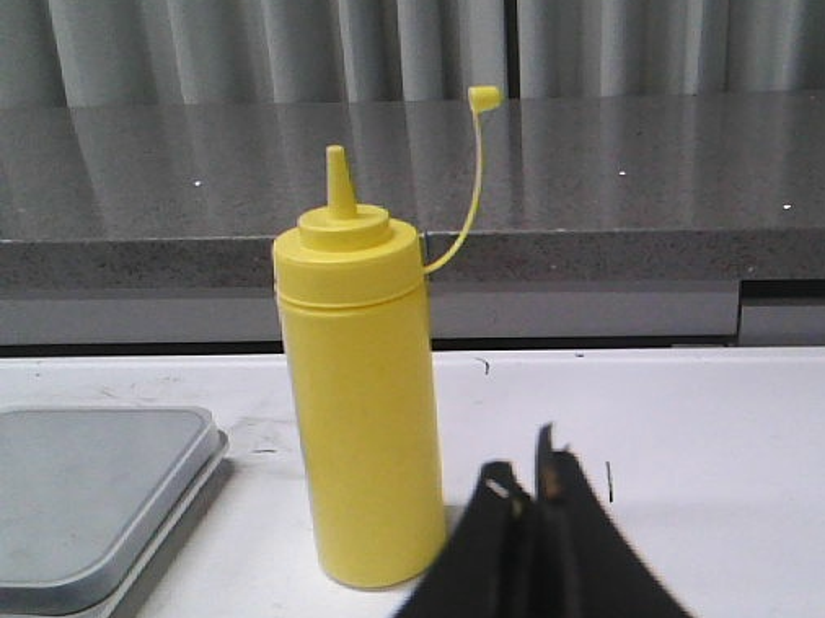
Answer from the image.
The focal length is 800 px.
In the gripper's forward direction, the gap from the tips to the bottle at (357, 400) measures 20.0 centimetres.
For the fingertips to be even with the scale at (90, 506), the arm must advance 22.6 centimetres.
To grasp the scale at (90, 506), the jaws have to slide left.
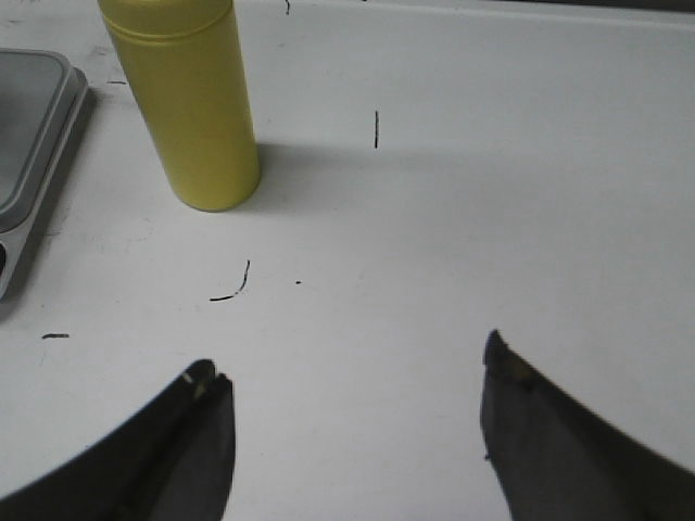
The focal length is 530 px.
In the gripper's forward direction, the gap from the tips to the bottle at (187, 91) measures 18.6 centimetres.
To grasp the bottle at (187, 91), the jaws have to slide left.
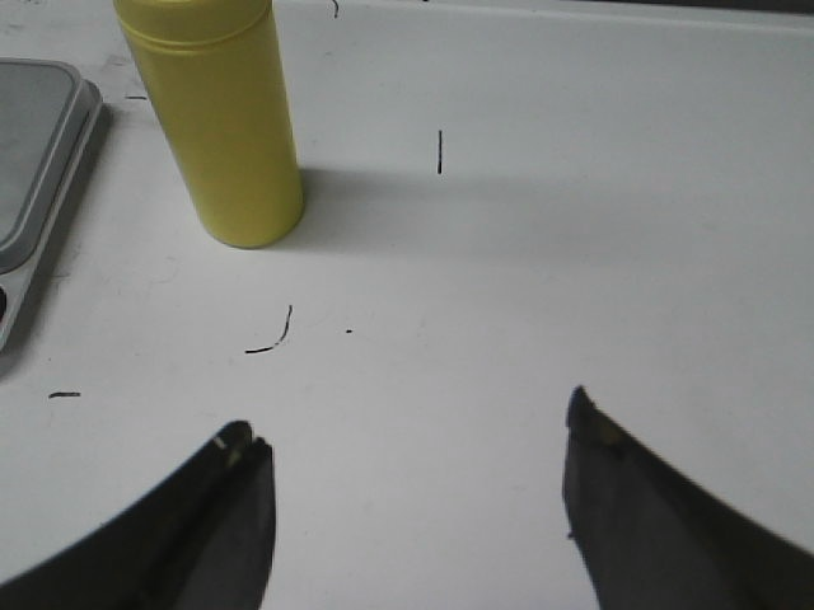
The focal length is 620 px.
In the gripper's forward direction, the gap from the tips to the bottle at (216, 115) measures 18.8 centimetres.
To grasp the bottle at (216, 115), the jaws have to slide left.
